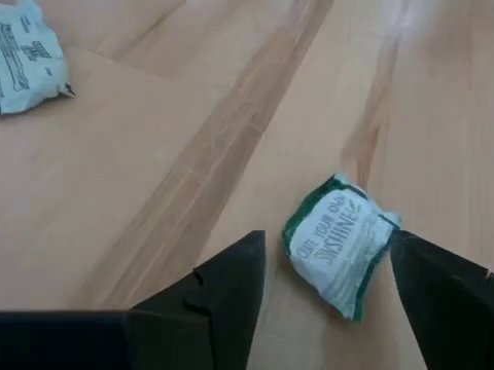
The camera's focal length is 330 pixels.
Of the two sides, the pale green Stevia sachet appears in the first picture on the right.
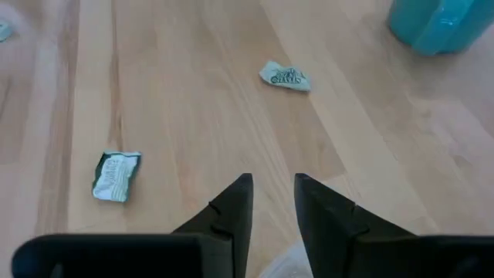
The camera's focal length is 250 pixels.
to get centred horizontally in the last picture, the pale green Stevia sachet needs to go right.
